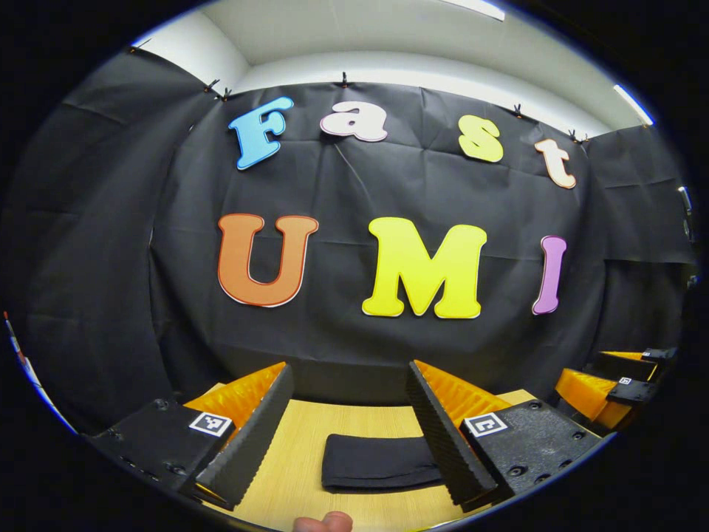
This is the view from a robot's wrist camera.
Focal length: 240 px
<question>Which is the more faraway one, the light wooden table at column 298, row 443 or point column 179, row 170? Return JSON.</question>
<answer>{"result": "point column 179, row 170"}</answer>
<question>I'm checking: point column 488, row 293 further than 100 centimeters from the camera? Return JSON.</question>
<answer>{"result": false}</answer>
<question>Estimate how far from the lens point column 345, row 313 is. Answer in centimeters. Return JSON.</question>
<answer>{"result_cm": 59.3}</answer>
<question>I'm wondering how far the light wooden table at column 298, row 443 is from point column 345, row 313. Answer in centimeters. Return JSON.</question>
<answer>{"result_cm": 39.4}</answer>
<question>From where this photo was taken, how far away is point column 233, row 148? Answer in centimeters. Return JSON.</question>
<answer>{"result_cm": 63.5}</answer>
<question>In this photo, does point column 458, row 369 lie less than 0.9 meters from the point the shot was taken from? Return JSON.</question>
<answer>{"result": true}</answer>
